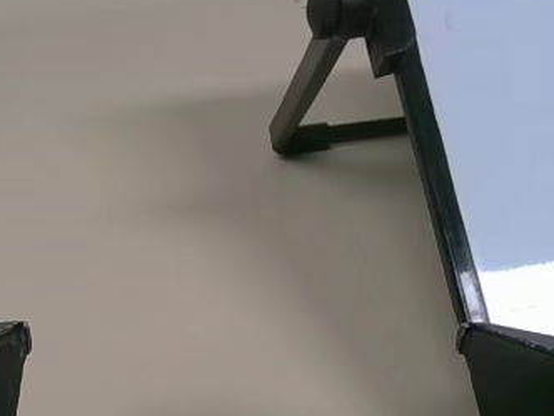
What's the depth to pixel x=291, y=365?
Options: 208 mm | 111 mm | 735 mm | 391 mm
208 mm
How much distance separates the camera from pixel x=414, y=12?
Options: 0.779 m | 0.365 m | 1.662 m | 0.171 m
0.171 m
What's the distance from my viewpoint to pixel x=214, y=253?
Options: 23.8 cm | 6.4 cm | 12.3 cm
23.8 cm
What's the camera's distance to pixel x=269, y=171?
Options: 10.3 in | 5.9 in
10.3 in
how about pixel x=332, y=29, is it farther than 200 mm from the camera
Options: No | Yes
No
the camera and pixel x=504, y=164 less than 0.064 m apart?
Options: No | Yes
No
